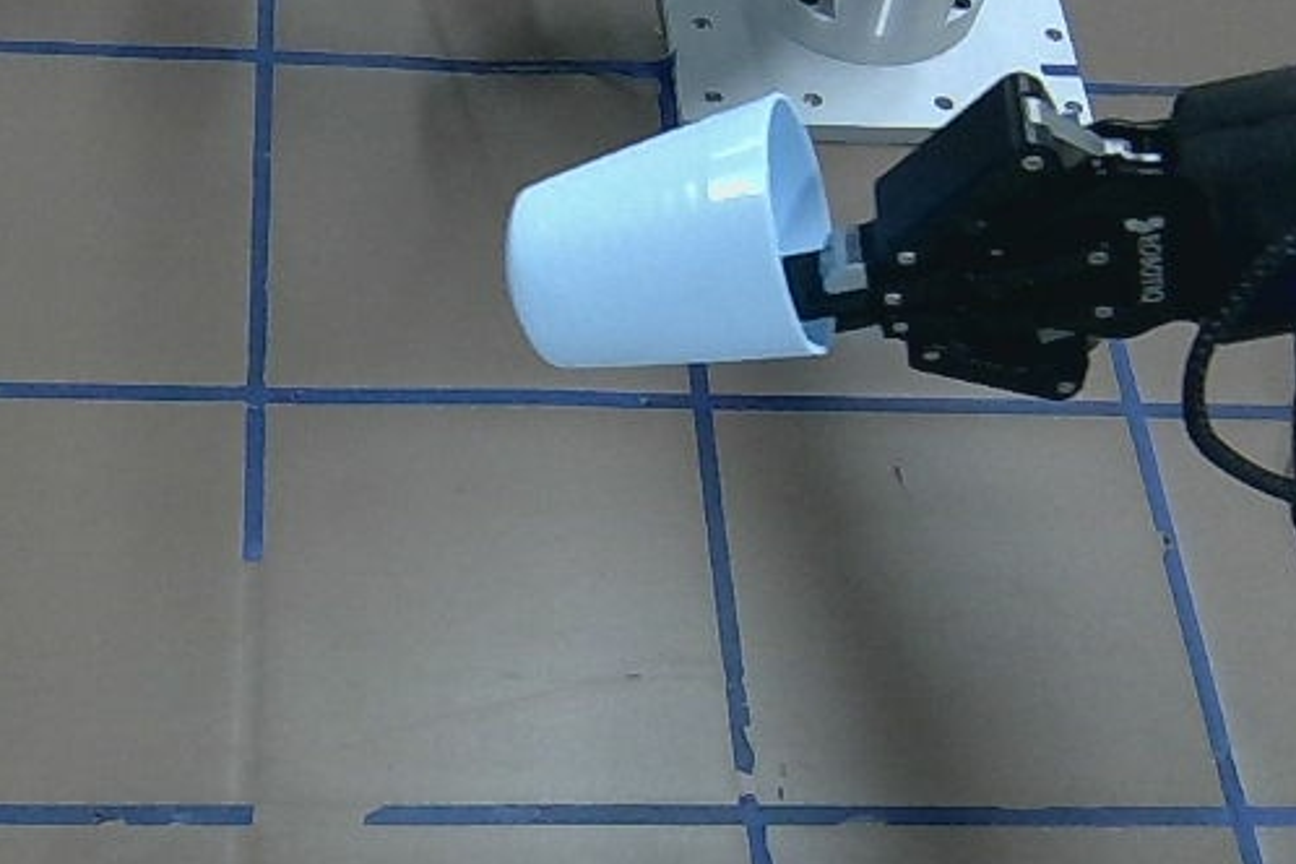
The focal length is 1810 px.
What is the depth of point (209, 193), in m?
1.036
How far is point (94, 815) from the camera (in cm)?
85.2
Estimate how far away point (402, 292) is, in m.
1.009
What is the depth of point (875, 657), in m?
0.910
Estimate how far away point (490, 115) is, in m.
1.082
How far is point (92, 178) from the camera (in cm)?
103.8
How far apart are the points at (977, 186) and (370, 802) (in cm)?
45.8
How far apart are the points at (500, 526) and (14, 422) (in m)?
0.261
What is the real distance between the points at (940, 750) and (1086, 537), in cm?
15.3
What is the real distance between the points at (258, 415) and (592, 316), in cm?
45.5
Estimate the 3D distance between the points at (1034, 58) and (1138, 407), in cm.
24.8
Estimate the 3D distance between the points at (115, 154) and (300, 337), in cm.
16.5
